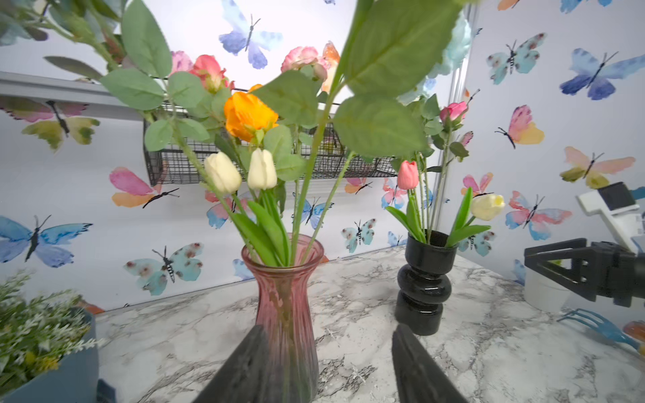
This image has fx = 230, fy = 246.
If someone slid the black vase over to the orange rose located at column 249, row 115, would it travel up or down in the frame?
up
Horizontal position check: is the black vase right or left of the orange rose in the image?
right
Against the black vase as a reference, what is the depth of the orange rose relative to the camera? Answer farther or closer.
closer
